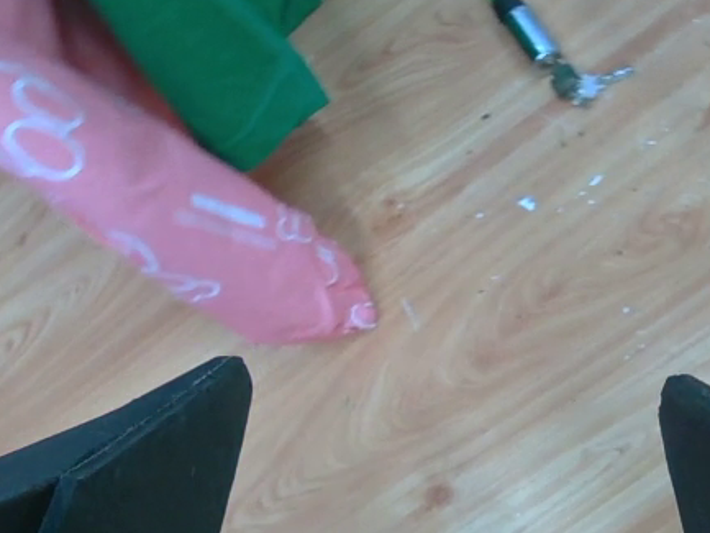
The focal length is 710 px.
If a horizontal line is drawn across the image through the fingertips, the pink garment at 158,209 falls above it.
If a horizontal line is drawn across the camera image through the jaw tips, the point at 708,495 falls below it.
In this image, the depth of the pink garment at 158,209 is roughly 27.9 cm.
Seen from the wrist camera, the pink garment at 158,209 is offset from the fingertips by 11.9 cm to the left.
